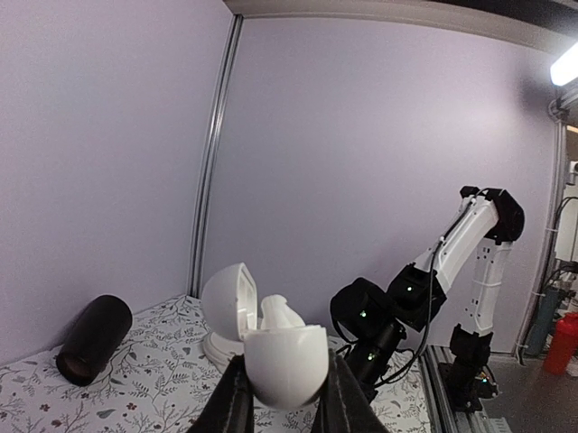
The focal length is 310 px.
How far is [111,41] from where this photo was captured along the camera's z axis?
48.4cm

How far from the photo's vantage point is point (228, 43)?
2.931 ft

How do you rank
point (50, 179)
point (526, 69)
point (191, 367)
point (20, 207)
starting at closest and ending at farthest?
point (20, 207), point (50, 179), point (191, 367), point (526, 69)

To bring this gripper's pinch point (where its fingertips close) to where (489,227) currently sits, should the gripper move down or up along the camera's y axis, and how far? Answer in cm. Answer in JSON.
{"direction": "up", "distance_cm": 2.6}

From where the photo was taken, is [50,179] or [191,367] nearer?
[50,179]

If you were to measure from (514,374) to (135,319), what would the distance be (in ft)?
3.19

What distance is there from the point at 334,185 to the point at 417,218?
242mm

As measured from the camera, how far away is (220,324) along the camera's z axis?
9.8cm

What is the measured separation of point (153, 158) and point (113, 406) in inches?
21.81

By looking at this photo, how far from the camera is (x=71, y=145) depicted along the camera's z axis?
46.4cm

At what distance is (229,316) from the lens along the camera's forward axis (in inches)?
3.75

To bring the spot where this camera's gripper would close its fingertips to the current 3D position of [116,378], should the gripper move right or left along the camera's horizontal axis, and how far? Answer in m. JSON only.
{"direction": "left", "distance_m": 0.297}

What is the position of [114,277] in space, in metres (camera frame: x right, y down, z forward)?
(-0.393, 0.149, 0.621)

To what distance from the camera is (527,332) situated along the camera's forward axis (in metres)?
0.64

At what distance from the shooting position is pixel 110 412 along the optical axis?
1.131ft

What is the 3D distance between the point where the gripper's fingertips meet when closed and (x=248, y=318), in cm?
2.1

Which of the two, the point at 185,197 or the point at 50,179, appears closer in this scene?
the point at 50,179

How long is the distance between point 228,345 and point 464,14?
8.621 feet

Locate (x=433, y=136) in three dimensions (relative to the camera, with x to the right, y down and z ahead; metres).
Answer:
(0.394, -0.203, 0.744)

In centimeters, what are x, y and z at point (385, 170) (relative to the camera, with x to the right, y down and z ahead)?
(26.4, -11.1, 78.6)

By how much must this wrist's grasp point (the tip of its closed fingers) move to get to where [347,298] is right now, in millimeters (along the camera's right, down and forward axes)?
(83, 65, 309)

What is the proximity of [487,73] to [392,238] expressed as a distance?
557mm

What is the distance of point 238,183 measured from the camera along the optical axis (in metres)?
0.91

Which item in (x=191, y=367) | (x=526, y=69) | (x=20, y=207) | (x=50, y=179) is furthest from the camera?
(x=526, y=69)

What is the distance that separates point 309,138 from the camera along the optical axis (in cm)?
84.4

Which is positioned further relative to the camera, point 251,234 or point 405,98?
point 251,234

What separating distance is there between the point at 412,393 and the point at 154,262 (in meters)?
0.70
